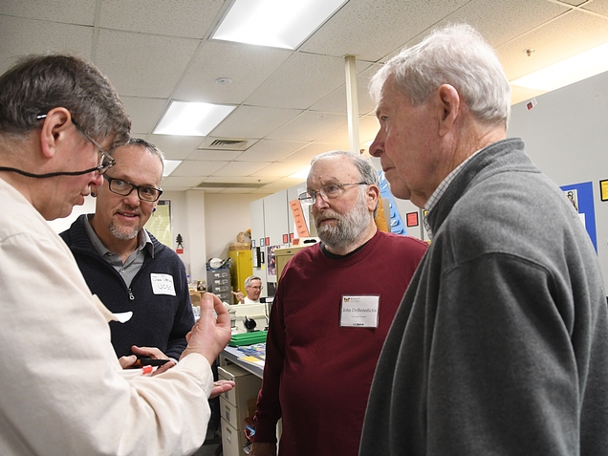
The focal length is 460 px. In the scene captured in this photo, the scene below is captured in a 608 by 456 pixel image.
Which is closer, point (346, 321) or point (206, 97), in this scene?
point (346, 321)

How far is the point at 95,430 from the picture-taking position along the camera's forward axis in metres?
0.68

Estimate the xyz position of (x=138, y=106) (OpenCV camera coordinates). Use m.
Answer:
(-1.64, -1.20, 4.53)

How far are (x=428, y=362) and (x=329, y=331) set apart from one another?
0.83 metres

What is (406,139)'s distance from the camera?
874mm

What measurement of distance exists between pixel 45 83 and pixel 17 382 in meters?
0.53

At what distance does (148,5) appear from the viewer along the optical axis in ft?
8.98

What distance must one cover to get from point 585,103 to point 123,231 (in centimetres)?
247

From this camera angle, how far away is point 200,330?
1031 mm

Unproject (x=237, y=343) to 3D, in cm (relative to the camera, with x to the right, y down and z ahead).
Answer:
(-45, 79, 312)

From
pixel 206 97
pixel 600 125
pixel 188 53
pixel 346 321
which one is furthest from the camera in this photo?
pixel 206 97

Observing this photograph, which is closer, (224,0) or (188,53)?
(224,0)

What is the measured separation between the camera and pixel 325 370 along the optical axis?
1411 mm

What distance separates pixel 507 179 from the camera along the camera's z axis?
2.23ft

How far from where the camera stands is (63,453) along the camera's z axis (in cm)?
68

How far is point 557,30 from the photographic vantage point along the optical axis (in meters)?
3.32

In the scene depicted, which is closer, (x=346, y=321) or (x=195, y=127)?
(x=346, y=321)

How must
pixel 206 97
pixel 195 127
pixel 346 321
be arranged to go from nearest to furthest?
pixel 346 321 < pixel 206 97 < pixel 195 127

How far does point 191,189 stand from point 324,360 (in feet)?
28.4

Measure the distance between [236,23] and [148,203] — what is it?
182cm

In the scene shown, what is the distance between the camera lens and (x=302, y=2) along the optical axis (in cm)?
288

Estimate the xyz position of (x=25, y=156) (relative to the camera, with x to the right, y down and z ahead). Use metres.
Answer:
(-0.49, -0.13, 0.81)

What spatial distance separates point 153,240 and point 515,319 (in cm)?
158
